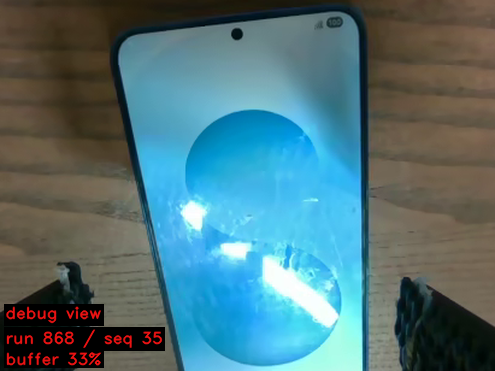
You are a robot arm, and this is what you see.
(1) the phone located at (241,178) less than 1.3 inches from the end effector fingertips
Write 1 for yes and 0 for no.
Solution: 0
